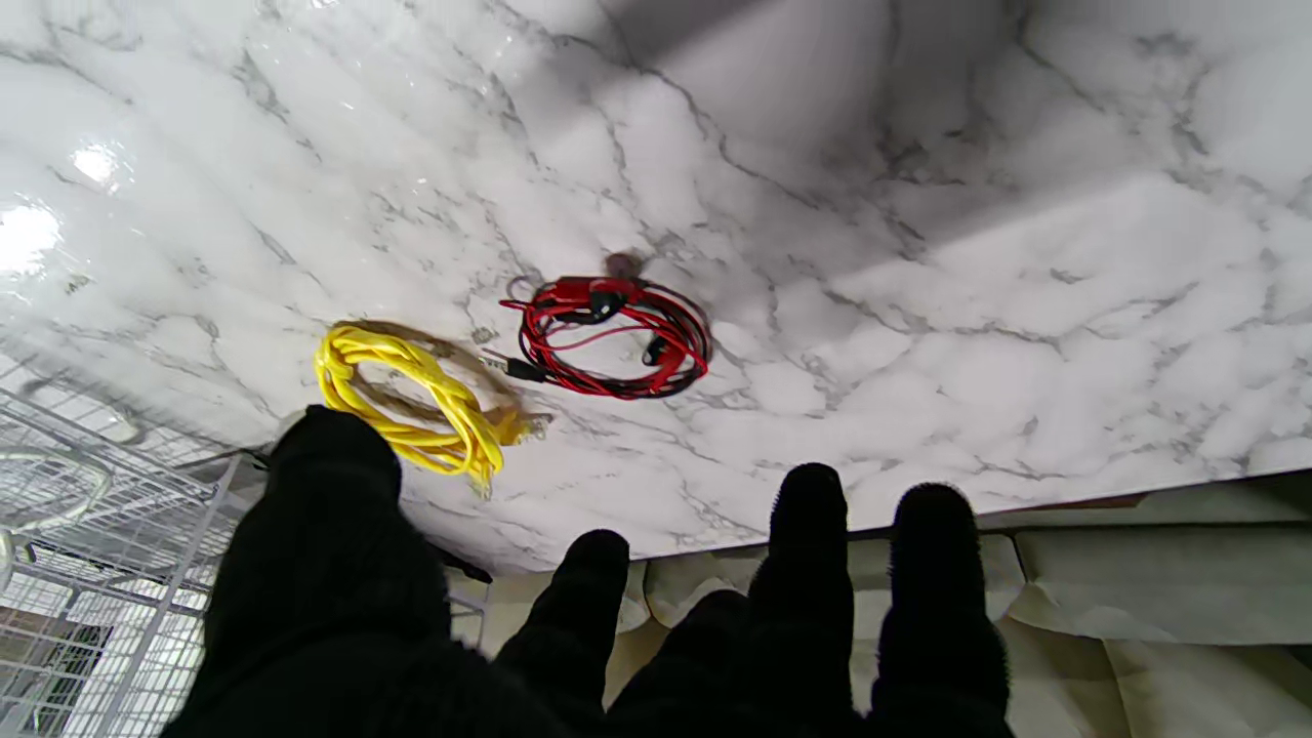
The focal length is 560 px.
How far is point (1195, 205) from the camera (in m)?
0.176
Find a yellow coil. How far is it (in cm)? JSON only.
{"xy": [343, 350], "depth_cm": 24.0}
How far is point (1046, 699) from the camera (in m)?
0.533
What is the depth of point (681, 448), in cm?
31.6
